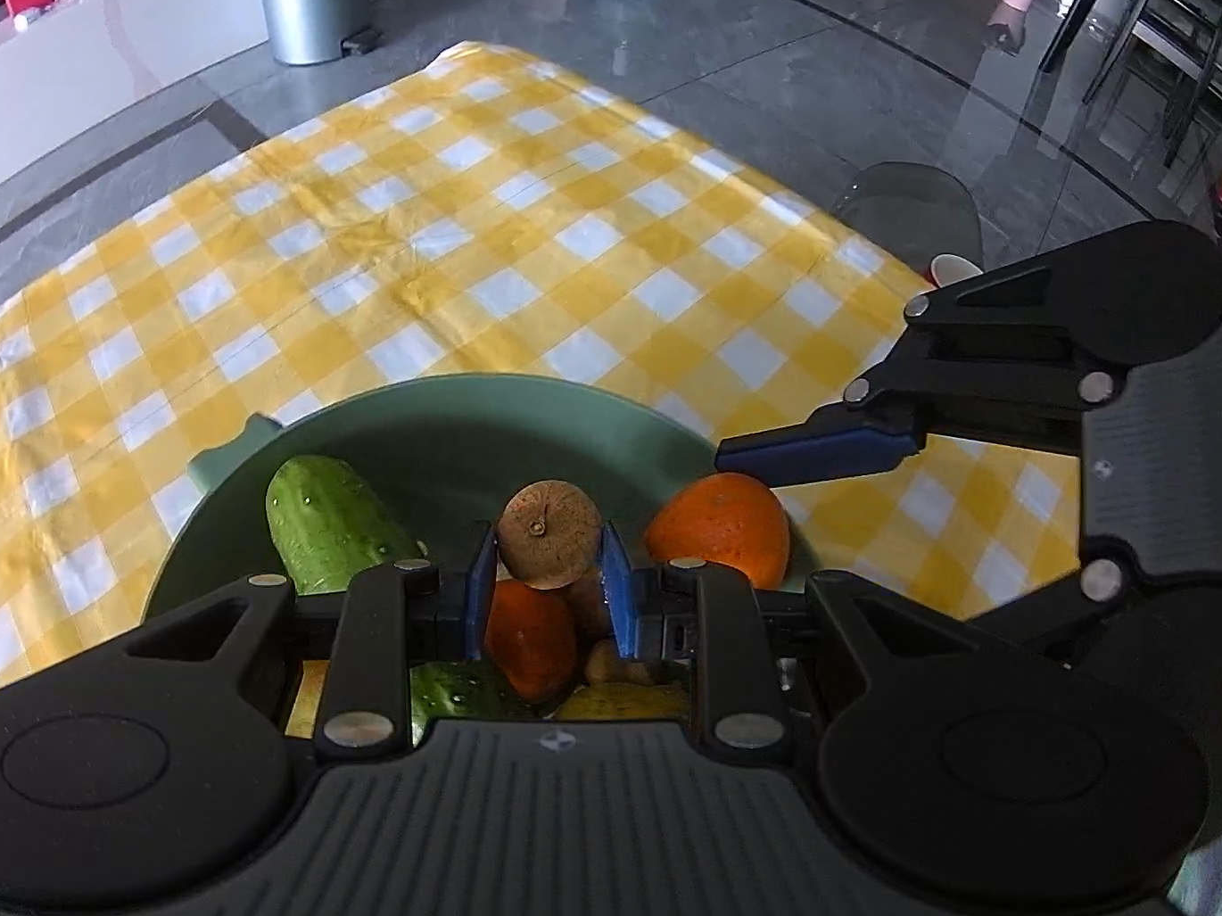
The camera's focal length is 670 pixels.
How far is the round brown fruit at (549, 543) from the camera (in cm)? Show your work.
Physical span ~ 2.7 cm
Endpoints: (549, 480), (549, 590)
Apparent span = 590 - 480 = 110 px
Depth = focal length * physical span / apparent span = 670 * 2.7 / 110 = 16.4 cm
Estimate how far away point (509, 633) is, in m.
0.194
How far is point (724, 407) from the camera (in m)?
0.299
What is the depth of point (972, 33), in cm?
188.0
